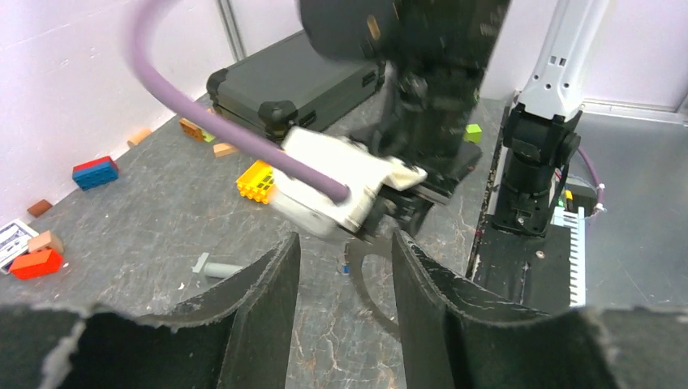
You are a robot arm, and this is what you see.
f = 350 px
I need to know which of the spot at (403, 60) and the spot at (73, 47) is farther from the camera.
The spot at (73, 47).
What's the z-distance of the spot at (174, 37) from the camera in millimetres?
Depth: 801 mm.
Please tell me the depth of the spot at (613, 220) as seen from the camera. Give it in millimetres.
About 486 mm from the camera.
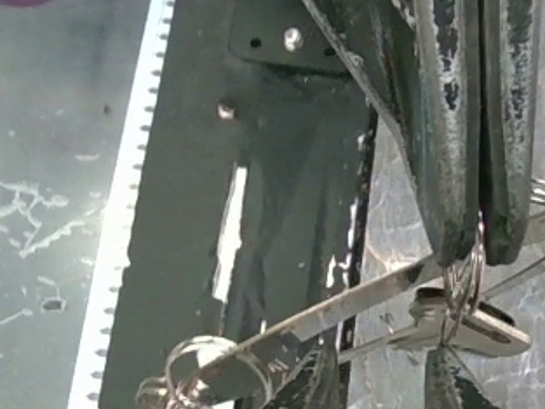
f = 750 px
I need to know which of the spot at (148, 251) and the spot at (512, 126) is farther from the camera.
The spot at (148, 251).
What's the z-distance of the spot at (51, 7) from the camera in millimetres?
Depth: 444 mm.
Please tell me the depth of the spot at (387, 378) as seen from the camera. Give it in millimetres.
About 367 mm from the camera.
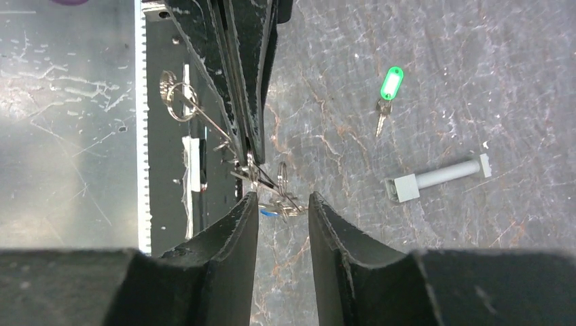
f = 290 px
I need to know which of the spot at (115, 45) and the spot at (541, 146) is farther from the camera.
The spot at (541, 146).
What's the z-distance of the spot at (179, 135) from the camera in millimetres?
Depth: 380 mm.
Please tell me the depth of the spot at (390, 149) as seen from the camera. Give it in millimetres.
About 409 mm from the camera.
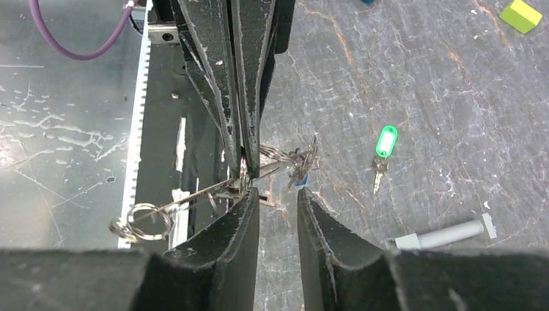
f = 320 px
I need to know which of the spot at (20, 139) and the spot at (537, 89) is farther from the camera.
The spot at (537, 89).
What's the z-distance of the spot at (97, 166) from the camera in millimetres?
Depth: 393 mm.
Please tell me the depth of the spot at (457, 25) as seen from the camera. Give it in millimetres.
About 499 mm from the camera.
